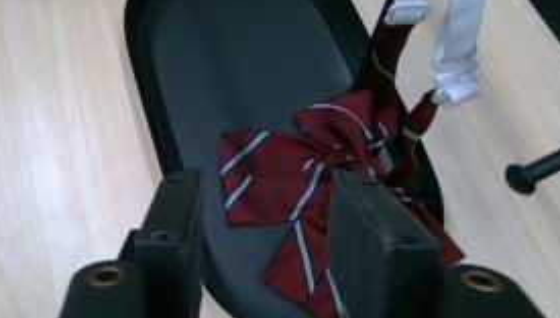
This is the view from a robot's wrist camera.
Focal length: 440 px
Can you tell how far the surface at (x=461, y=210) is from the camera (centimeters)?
about 30.2 cm
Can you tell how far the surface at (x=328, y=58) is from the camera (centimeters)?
about 32.9 cm
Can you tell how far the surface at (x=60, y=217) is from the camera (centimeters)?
about 28.3 cm
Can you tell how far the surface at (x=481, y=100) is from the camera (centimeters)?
about 32.9 cm
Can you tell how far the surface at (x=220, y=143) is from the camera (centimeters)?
about 29.8 cm
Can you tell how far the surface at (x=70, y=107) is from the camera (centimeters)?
about 30.9 cm
